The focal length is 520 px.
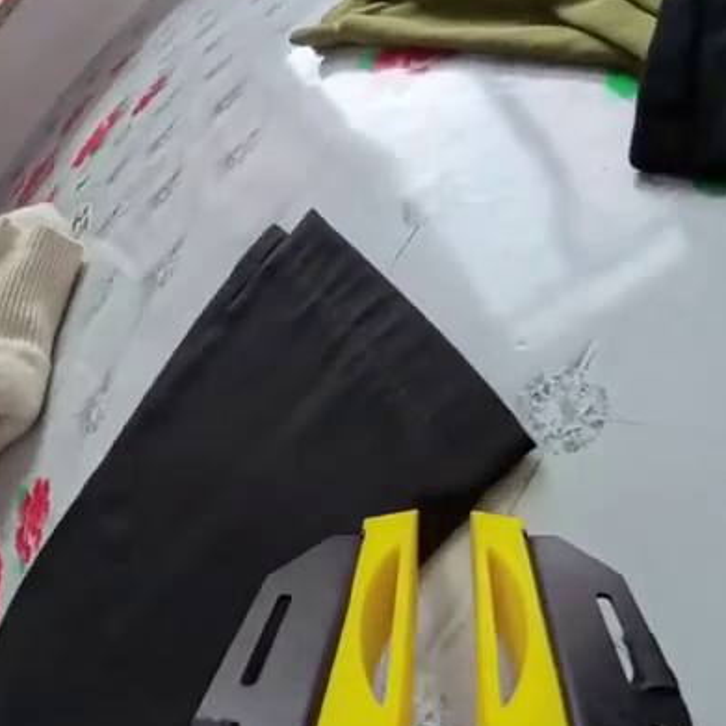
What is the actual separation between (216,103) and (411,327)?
0.424 m

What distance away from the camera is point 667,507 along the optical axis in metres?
0.128

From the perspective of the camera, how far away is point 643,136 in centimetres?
18.3

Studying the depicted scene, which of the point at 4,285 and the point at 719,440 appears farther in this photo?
the point at 4,285

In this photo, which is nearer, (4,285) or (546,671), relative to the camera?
(546,671)

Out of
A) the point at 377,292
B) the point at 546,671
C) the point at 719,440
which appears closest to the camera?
the point at 546,671

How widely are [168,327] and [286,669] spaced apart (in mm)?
302

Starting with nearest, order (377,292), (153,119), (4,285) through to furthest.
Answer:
(377,292) < (4,285) < (153,119)

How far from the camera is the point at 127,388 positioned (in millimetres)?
342

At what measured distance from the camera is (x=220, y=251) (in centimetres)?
34.2

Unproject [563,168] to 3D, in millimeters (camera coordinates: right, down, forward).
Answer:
(82, -88, 214)

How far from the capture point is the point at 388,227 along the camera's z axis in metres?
0.255

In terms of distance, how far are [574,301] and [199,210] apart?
307mm

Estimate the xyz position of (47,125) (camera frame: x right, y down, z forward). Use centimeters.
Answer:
(-84.6, -70.0, 126.5)

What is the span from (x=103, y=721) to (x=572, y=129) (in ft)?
1.253

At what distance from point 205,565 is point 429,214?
19.2 cm

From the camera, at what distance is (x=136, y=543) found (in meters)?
0.260

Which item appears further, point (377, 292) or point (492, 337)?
point (377, 292)

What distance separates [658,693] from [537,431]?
10.8 centimetres

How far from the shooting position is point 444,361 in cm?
19.6

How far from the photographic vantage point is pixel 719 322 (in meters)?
0.146

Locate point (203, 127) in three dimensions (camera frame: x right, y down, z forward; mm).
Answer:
(-154, -236, 491)

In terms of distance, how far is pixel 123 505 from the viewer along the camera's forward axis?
27.8 centimetres
